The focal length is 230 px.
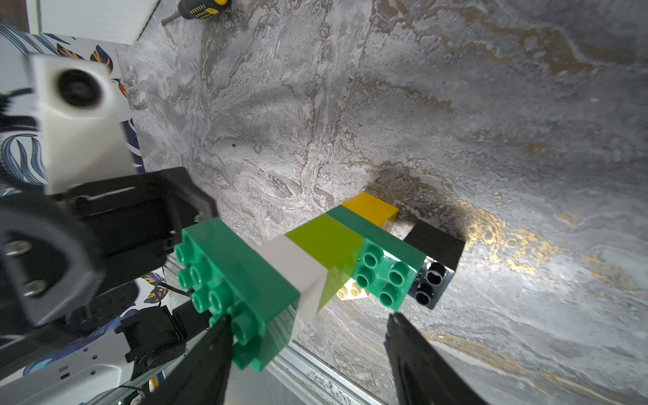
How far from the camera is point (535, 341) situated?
14.1 cm

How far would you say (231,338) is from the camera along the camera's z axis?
0.089 m

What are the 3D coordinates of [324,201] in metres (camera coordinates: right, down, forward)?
(0.010, 0.003, 0.222)

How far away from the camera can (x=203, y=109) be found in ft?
1.060

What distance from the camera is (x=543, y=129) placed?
118mm

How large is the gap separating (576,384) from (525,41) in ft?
0.602

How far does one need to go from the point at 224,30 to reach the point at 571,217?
0.333 meters

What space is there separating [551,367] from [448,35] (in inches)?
7.78

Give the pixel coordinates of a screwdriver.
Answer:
[201,7]

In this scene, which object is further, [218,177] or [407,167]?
[218,177]

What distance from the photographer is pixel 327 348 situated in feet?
0.893

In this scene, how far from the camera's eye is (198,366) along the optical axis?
67 millimetres

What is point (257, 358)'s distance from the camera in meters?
0.081

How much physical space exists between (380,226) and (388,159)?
0.173ft

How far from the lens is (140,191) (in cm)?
17.4

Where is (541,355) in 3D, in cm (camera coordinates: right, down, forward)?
(14.2, 9.1, 14.1)

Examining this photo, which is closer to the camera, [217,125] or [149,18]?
[217,125]

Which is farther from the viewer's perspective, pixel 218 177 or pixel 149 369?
pixel 149 369
